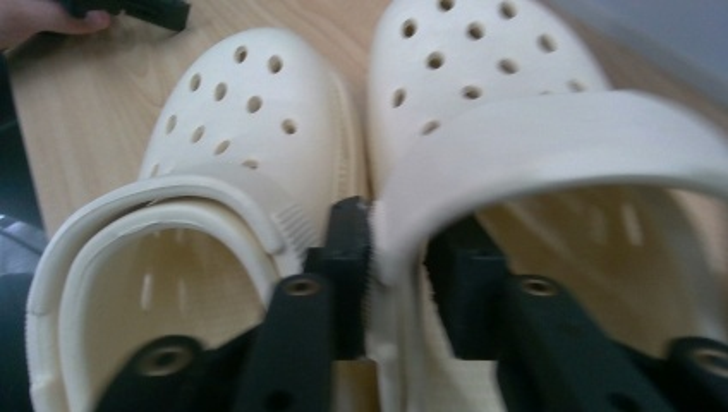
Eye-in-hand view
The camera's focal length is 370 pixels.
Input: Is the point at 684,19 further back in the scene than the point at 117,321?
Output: yep
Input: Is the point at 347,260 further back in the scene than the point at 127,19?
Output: nope
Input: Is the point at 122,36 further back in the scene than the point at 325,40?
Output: yep
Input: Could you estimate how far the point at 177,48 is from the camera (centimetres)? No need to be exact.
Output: The depth is 28 centimeters.
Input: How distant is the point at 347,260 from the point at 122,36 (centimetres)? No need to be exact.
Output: Best guess: 34 centimeters.
